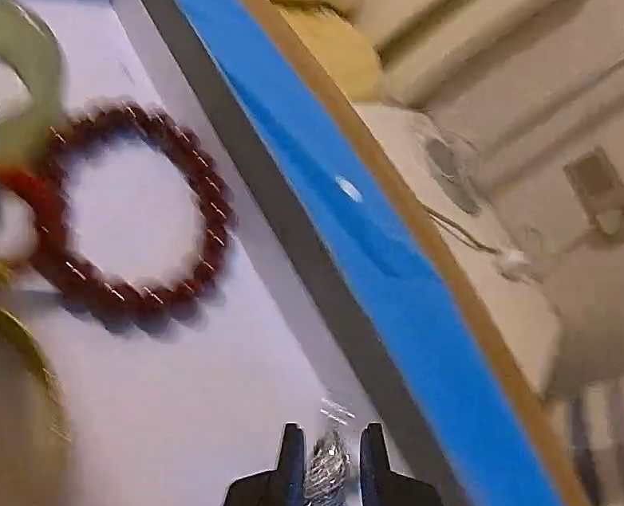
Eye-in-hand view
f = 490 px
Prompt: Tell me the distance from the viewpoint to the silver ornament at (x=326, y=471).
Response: about 5.7 inches

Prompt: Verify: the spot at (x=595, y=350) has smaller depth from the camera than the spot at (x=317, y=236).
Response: no

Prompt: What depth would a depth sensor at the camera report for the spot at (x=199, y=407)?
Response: about 5.3 inches

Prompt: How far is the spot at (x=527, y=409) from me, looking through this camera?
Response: about 10.5 inches

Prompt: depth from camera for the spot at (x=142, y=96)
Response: about 7.3 inches

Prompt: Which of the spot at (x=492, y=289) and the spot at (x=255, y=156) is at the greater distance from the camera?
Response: the spot at (x=492, y=289)

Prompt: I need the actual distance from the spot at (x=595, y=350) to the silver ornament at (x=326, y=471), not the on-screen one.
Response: about 35.3 inches

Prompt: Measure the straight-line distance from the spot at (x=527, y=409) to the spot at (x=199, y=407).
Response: about 8.5 inches

